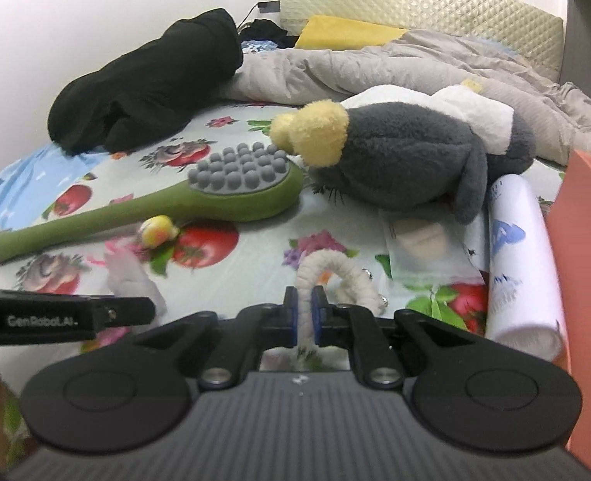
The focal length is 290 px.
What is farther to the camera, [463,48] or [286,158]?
[463,48]

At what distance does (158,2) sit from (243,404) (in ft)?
6.182

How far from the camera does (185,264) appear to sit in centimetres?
24.5

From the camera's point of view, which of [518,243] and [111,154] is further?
[111,154]

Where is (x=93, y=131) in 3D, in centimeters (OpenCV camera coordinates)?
(-39.9, -20.8, 43.0)

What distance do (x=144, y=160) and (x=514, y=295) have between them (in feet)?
1.616

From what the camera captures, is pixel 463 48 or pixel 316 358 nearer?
pixel 316 358

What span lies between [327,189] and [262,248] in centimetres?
10.9

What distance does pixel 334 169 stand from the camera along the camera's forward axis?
24.6cm

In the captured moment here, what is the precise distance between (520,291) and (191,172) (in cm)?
30.2

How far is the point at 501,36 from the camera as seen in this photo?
3.321 ft

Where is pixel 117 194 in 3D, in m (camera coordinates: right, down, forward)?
(-0.247, -0.061, 0.340)

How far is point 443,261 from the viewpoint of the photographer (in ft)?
0.767

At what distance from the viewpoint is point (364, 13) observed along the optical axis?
1.302 m

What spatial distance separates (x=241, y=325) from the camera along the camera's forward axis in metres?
0.092

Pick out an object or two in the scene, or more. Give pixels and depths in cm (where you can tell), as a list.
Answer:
- orange box (579, 256)
- black garment (150, 81): 41.6 cm
- white roll (518, 263): 16.2 cm
- grey quilt (374, 66): 45.8 cm
- clear packet (425, 248)

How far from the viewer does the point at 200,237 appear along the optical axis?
269mm

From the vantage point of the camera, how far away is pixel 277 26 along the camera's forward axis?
1.478m
